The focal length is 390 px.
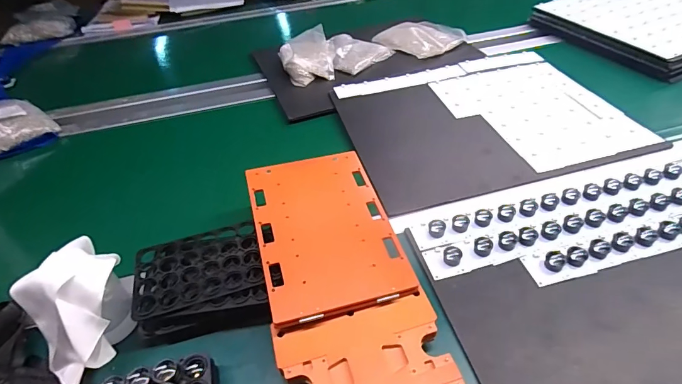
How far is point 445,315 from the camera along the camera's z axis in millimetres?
440

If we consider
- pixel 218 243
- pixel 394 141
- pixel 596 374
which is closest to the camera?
pixel 596 374

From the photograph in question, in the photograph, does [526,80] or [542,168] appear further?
[526,80]

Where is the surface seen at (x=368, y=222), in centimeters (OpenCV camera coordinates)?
(3.5, 3.8, 48.1)

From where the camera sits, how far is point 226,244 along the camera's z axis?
18.70 inches

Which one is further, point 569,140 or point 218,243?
point 569,140

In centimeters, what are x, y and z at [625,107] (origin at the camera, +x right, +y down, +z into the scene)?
(80.3, -23.9, 109.8)

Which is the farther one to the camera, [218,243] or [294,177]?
[294,177]

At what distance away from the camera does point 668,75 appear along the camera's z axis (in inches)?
29.96

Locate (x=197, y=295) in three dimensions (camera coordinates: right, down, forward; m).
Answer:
(-0.158, 0.114, 0.429)

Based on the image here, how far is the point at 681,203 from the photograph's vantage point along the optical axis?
527mm

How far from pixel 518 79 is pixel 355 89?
32.7 centimetres

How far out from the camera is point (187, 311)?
418 mm

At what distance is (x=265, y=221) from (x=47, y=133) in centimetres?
56.5

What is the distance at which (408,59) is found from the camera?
870 millimetres

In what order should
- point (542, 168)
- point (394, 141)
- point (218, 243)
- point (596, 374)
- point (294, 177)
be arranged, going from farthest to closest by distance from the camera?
point (394, 141) → point (542, 168) → point (294, 177) → point (218, 243) → point (596, 374)

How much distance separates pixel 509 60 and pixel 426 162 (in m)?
0.370

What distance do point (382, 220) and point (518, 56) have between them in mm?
598

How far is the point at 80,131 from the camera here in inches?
31.06

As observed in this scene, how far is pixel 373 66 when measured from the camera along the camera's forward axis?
0.858 metres

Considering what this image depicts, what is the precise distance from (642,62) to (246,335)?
90.8 centimetres

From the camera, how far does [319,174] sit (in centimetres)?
53.7

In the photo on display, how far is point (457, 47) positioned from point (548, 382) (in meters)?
0.749
